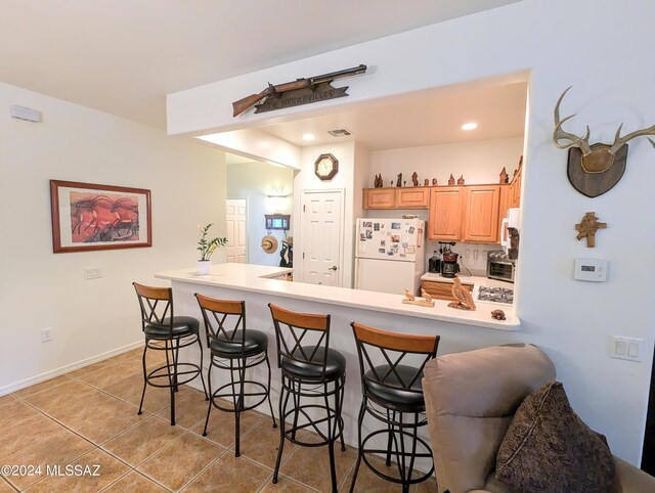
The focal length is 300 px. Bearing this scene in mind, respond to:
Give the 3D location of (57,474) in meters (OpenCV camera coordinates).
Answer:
(-1.71, 1.44, 1.90)

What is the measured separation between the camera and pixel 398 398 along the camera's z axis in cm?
156

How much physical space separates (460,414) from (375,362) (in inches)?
33.1

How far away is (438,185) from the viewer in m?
4.33

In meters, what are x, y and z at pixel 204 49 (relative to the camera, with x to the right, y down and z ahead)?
(-0.87, -1.38, 2.11)

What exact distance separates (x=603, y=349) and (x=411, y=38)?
6.70 feet

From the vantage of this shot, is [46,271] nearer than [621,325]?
No

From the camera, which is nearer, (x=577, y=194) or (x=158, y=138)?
(x=577, y=194)

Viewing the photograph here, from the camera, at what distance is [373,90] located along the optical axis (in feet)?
6.48

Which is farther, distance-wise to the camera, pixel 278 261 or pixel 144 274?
pixel 278 261

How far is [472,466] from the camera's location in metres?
1.23

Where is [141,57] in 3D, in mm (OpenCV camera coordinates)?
(-1376, -1399, 2225)

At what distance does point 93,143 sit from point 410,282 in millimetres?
4065

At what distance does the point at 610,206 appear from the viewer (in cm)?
149

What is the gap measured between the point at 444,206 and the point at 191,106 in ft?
10.8

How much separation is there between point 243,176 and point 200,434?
534cm

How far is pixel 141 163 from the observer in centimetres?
373

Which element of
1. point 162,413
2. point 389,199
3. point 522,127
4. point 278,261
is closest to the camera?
point 162,413

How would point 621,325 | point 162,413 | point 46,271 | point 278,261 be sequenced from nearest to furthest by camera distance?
1. point 621,325
2. point 162,413
3. point 46,271
4. point 278,261

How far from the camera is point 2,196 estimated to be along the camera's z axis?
268cm

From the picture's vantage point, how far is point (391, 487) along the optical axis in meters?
1.84

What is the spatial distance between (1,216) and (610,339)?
4.54m

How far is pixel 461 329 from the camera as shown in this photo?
1804mm
